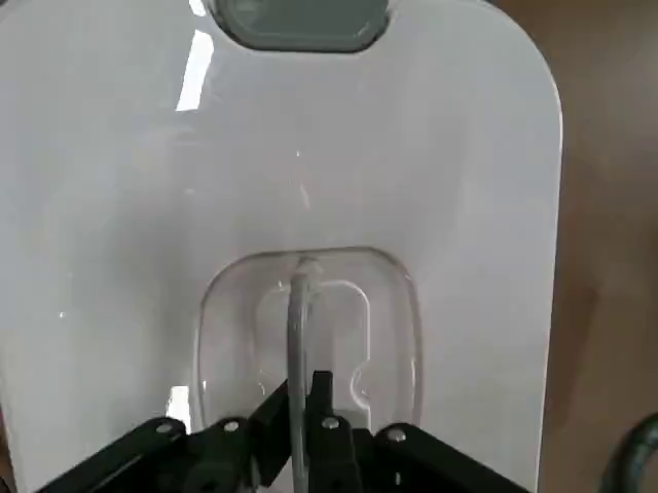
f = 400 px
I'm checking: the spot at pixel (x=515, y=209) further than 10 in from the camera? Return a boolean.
false

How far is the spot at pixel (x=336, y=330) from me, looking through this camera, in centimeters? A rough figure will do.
I'd say 17 cm.

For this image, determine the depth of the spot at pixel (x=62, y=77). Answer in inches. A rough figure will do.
Roughly 6 in.

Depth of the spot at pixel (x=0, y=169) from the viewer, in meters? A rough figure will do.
Somewhere near 0.16 m.

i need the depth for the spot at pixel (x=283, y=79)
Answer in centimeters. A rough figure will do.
Looks like 16 cm.

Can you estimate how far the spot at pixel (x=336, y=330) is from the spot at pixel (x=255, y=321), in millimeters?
Just about 35 mm.

